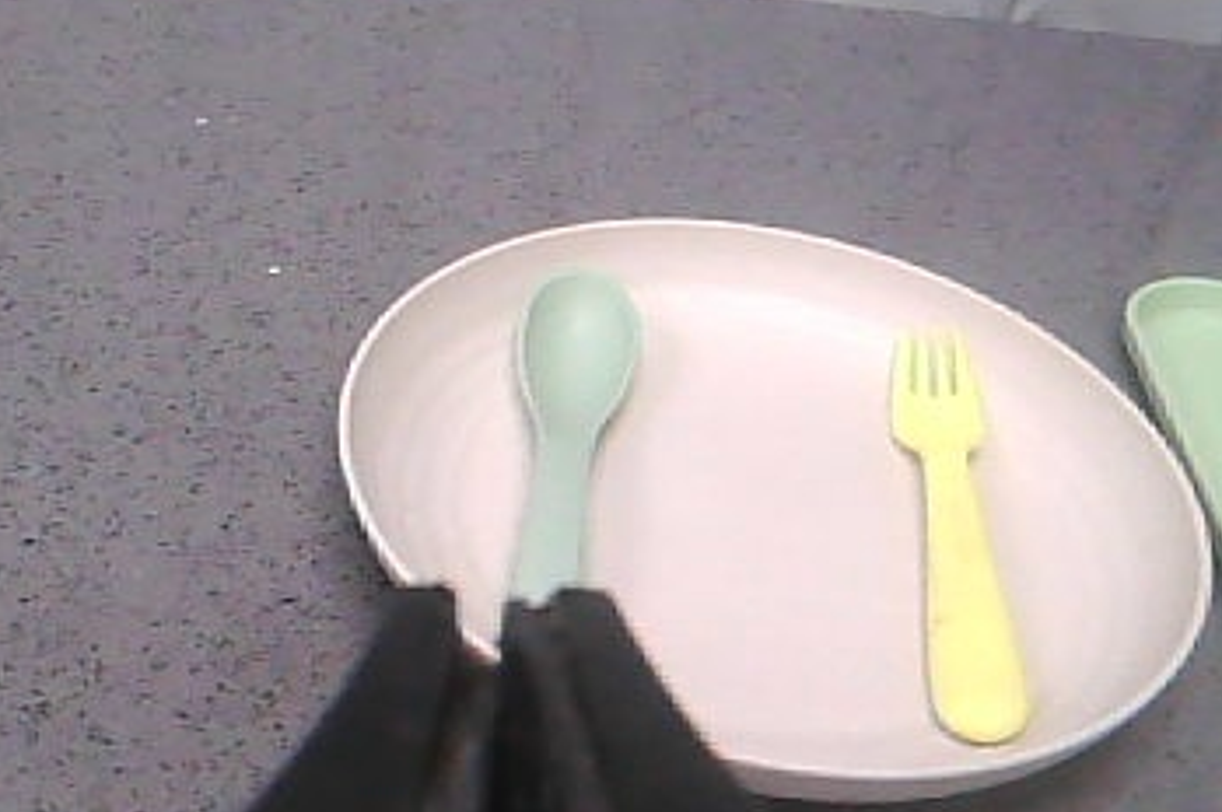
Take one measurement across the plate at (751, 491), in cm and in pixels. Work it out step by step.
Actual span ≈ 22.0 cm
Edges: (400, 301), (1157, 689)
Apparent span = sqrt((1157 - 400)^2 + (689 - 301)^2) = 851 px
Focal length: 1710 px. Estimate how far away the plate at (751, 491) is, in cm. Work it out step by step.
Depth = focal length * actual span / apparent span = 1710 * 22.0 / 851 = 44.2 cm
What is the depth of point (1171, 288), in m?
0.571
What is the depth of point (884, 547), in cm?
45.8
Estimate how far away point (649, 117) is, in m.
0.665
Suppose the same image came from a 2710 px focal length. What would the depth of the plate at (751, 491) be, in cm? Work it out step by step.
Depth = focal length * actual span / apparent span = 2710 * 22.0 / 851 = 70.1 cm
